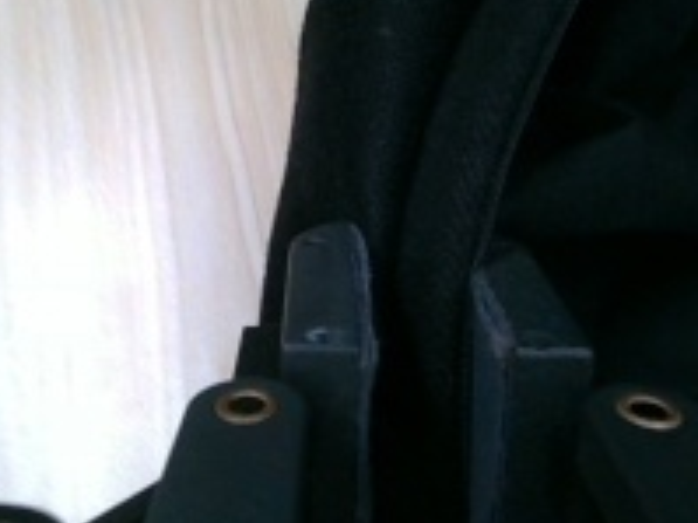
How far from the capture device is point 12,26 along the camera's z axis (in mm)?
245

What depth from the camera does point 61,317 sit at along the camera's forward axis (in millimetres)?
208

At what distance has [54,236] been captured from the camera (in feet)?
0.71

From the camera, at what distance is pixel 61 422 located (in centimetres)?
19.7

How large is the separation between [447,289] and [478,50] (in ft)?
0.09

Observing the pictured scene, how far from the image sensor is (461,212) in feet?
0.27

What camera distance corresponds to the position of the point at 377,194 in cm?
8.9

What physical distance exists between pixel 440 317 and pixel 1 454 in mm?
155

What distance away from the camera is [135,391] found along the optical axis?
201 mm

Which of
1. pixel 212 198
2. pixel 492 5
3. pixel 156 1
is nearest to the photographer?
pixel 492 5

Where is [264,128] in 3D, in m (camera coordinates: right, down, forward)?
(-0.026, -0.041, 0.230)

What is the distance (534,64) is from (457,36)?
0.50 inches

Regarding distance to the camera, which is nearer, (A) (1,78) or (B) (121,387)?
(B) (121,387)

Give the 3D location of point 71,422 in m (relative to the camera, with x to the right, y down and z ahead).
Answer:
(-0.072, 0.042, 0.197)

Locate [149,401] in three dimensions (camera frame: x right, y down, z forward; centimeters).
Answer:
(-5.2, 3.7, 20.0)

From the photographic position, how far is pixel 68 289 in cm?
21.1

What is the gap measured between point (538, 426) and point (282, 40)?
19.6 cm

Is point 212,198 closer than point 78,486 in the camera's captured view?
No

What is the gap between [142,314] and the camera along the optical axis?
209mm

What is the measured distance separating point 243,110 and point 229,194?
0.03m

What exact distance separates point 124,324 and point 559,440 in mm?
158

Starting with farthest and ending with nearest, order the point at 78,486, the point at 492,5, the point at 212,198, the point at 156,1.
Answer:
1. the point at 156,1
2. the point at 212,198
3. the point at 78,486
4. the point at 492,5

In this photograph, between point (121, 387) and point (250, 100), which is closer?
point (121, 387)
